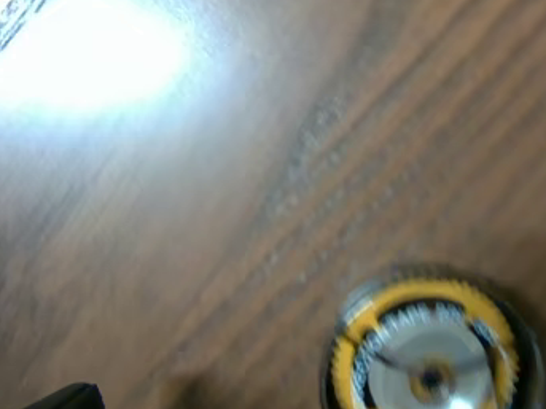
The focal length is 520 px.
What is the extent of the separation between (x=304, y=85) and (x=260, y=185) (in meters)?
0.02

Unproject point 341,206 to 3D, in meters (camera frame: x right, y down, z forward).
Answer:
(0.016, 0.000, 0.115)

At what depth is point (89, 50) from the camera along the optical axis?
12.1cm

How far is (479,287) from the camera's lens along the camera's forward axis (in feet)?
0.36

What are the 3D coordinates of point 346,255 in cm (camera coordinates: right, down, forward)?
(1.7, 1.2, 11.6)

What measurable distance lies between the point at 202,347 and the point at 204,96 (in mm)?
57

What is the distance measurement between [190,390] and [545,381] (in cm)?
8.3

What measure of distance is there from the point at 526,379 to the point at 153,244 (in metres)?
0.09

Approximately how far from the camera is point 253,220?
0.12m

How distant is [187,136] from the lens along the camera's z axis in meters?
0.12

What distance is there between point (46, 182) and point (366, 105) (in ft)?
0.24

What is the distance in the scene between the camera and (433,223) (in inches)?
4.44

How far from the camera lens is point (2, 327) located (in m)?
0.13

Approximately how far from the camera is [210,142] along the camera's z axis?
0.388 ft

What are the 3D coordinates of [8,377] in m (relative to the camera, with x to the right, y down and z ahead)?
(-0.060, 0.040, 0.127)

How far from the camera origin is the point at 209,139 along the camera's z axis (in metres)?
0.12

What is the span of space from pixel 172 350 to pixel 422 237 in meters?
0.06

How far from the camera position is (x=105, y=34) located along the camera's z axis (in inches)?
4.72
